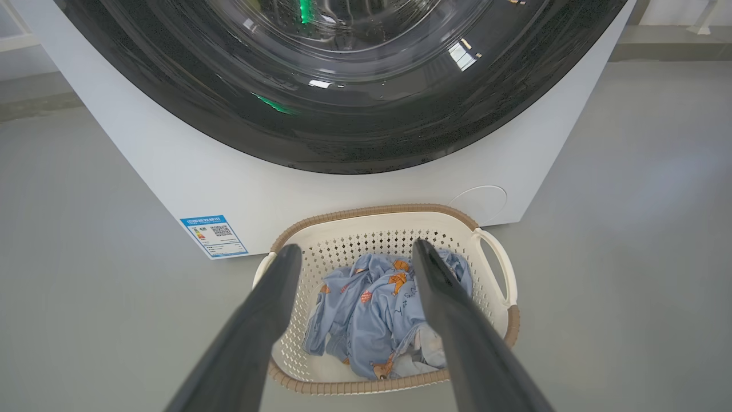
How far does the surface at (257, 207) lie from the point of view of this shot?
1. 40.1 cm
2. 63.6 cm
1.

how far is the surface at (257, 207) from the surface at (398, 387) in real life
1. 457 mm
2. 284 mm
2.

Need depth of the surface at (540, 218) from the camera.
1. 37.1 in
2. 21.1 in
2.

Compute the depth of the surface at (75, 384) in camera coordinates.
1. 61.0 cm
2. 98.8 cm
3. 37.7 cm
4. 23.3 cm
3.

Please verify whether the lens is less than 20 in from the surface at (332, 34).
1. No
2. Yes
2.

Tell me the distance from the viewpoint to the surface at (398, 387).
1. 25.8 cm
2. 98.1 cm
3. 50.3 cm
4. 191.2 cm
1.

